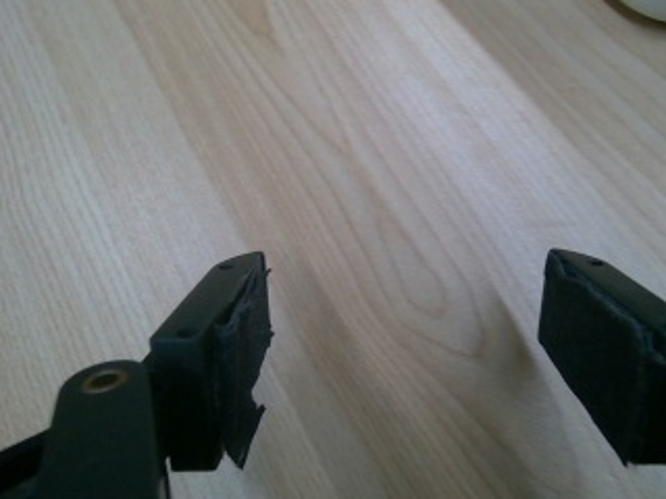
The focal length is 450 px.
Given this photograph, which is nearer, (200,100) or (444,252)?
(444,252)

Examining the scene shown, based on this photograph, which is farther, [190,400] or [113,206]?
[113,206]

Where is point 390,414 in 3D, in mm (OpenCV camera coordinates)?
(14, 40, 108)

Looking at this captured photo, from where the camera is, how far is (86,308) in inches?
4.99

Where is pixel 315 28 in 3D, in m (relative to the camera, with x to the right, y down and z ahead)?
(-0.005, -0.073, 0.149)

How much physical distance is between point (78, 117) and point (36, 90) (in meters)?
0.020

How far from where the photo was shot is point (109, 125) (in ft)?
0.478

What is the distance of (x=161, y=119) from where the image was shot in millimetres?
144

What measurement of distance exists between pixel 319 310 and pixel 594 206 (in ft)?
0.262

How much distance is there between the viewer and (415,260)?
12.0 centimetres

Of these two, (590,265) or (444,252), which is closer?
(590,265)

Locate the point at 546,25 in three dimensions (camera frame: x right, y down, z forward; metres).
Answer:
(0.069, -0.072, 0.139)

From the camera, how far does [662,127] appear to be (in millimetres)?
124

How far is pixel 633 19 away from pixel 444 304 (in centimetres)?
11.2

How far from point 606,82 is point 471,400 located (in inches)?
4.07

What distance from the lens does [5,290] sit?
0.132 metres

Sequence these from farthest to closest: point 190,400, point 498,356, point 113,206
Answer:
point 113,206 > point 498,356 > point 190,400

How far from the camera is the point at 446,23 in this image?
0.473 ft

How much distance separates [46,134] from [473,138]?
0.432 feet

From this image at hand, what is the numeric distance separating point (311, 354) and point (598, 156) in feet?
0.319

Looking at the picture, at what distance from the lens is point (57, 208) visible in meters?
0.138

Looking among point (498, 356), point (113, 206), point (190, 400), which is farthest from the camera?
point (113, 206)

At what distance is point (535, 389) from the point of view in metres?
0.106
